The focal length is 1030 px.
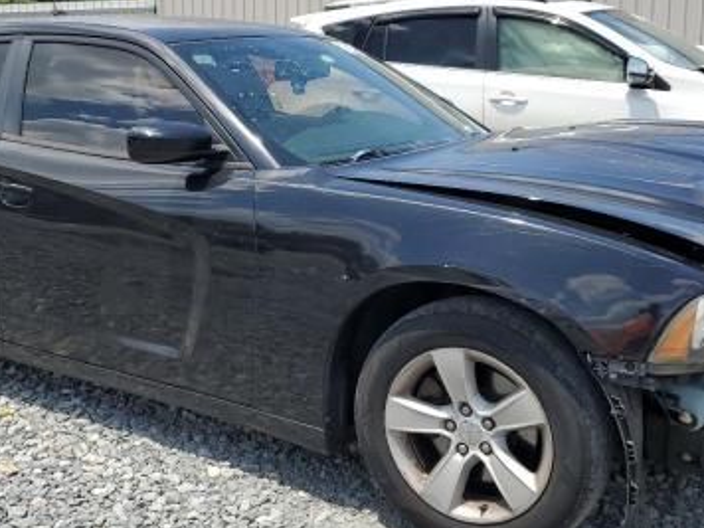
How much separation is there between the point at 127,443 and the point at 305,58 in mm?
1607

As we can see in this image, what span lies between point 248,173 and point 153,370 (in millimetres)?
773

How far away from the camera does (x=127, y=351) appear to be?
355 centimetres

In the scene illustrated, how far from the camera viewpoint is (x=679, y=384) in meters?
2.74

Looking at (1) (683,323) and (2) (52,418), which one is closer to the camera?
(1) (683,323)

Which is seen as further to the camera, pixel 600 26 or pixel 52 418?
pixel 600 26

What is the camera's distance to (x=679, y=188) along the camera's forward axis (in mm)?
3108

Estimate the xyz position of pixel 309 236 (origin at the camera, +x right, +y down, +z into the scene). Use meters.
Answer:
(-0.13, -0.08, 3.11)

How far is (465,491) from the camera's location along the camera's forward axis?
303 cm

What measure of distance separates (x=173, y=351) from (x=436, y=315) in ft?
3.24

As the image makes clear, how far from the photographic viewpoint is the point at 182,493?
336 cm

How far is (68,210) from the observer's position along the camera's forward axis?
3614 mm

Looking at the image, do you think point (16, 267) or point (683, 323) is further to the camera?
point (16, 267)

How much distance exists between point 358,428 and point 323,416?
0.41 ft

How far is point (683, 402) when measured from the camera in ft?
8.99

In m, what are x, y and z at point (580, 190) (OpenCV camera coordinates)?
(0.65, -0.21, 3.00)

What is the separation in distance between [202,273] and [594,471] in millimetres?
1349

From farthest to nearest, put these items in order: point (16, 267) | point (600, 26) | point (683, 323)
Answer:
point (600, 26)
point (16, 267)
point (683, 323)

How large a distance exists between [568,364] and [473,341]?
0.26 m

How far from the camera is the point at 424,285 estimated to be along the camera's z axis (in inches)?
119

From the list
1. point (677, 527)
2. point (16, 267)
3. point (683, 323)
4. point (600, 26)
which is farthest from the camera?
point (600, 26)

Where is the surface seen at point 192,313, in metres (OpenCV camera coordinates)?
(-0.52, 0.16, 3.38)

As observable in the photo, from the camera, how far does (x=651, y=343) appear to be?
2.67m
